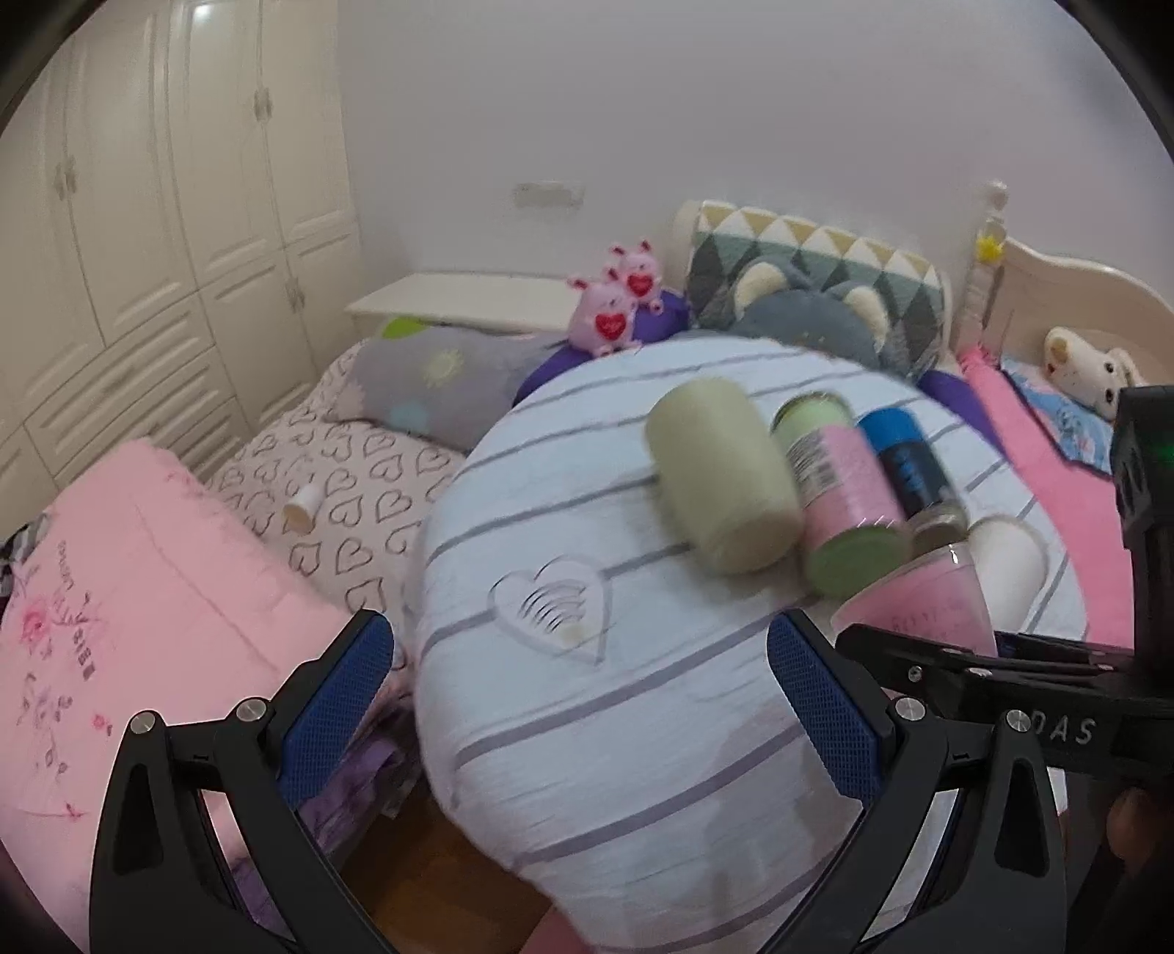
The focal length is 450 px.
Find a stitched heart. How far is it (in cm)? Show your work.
Location: (556, 607)
Edges: (491, 590), (609, 616)
Apparent size = √((609 − 491)² + (616 − 590)²) = 121 px
Actual size ≈ 6.5 cm
Depth = focal length × actual size / apparent size = 450 × 6.5 / 121 = 24.2 cm
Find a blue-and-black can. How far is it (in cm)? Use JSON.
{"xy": [935, 511], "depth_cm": 20.7}
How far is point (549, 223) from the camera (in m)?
1.271
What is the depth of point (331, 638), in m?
0.466
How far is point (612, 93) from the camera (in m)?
0.912
